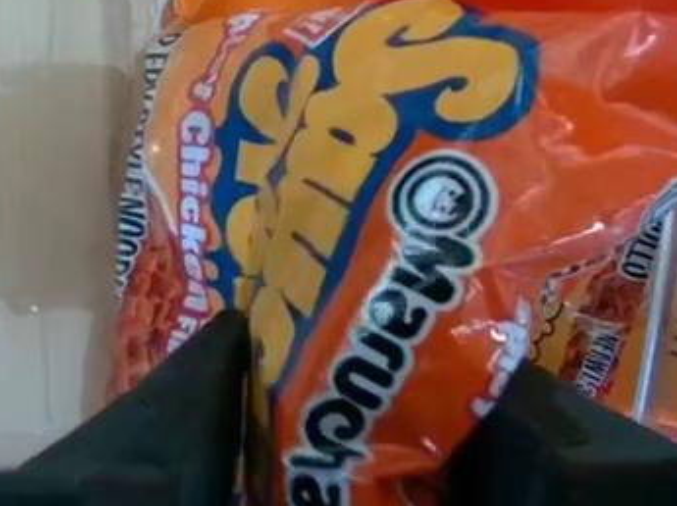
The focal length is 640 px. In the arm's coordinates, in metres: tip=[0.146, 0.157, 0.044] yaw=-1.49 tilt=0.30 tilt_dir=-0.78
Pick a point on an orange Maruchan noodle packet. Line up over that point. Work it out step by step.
Orange Maruchan noodle packet: at (422, 214)
Where the gripper would land: (319, 341)
Gap right in the picture ≈ -0.002 m
Gap up in the picture ≈ 0.026 m
Picture right, in the arm's axes = (cos(yaw), sin(yaw)) = (cos(-1.49), sin(-1.49)) = (0.081, -0.997)
Picture up, in the arm's axes = (-sin(yaw), cos(yaw)) = (0.997, 0.081)
Move = gap right * picture right + gap up * picture up = -0.002 * (0.081, -0.997) + 0.026 * (0.997, 0.081) = (0.026, 0.004) m
Target = tip + move = (0.146, 0.157) + (0.026, 0.004) = (0.172, 0.161) m
Distance to move = sqrt(0.026^2 + 0.004^2) = 0.026 m
Lined up before the move (within 0.02 m)? 0.026 >= 0.02, so no
